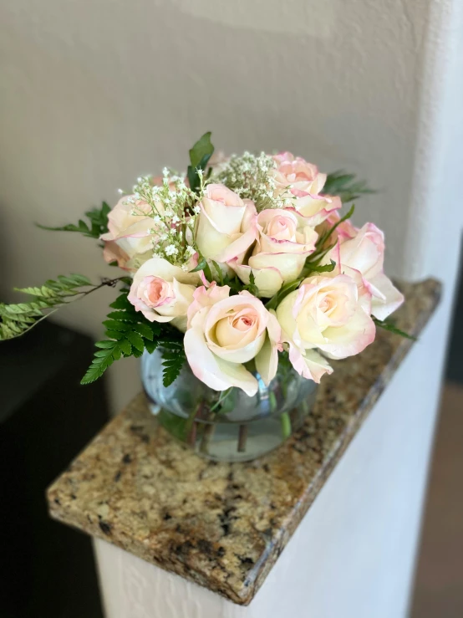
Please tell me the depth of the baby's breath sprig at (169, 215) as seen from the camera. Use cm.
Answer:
72
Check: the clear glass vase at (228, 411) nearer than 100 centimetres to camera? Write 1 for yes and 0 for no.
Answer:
1
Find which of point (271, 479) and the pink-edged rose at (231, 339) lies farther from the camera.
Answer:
point (271, 479)
